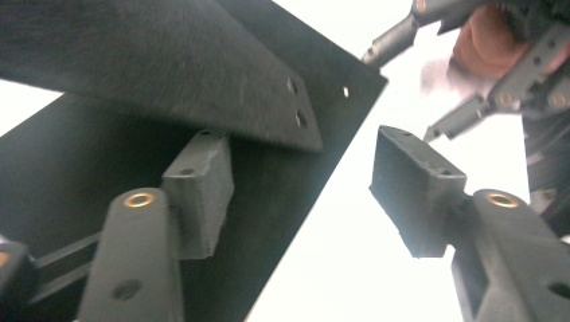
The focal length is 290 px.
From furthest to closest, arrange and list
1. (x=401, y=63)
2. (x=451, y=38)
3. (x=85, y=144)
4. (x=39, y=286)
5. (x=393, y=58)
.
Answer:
1. (x=451, y=38)
2. (x=401, y=63)
3. (x=393, y=58)
4. (x=85, y=144)
5. (x=39, y=286)

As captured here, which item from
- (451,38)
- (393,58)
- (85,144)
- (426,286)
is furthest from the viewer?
(451,38)

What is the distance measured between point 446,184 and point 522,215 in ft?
0.051

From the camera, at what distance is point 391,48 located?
186mm

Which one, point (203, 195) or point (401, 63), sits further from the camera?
point (401, 63)

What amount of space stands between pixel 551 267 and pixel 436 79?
0.208 metres

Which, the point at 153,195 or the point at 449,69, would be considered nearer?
the point at 153,195

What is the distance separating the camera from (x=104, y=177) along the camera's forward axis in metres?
0.107

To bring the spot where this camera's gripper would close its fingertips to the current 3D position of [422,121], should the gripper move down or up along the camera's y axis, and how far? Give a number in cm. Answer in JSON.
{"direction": "up", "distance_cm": 2.2}

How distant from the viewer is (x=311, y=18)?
0.209 meters

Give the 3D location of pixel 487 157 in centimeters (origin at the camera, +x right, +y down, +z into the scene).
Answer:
(14.2, -0.3, 20.3)

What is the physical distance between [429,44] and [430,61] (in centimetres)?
2.5

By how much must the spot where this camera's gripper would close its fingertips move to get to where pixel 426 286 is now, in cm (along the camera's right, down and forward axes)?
(6.8, 6.9, 4.1)

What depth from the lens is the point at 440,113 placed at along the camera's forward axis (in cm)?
20.6

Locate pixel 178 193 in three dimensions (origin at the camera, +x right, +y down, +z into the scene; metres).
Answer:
(-0.026, 0.008, 0.070)

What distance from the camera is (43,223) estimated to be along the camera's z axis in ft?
0.313

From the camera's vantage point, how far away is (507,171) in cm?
20.4

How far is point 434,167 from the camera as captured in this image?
0.072 metres

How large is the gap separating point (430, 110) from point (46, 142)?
215 millimetres

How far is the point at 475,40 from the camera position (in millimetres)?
193

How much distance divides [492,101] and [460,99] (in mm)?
74

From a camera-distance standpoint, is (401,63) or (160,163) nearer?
(160,163)

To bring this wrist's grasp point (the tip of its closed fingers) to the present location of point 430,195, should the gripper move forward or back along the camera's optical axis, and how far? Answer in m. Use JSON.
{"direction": "back", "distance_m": 0.040}

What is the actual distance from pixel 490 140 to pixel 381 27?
12.1 centimetres

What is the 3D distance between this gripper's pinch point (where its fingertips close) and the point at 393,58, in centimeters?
12.4

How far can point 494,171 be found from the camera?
0.198 metres

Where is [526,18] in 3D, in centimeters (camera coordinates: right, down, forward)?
(13.3, -7.9, 15.9)
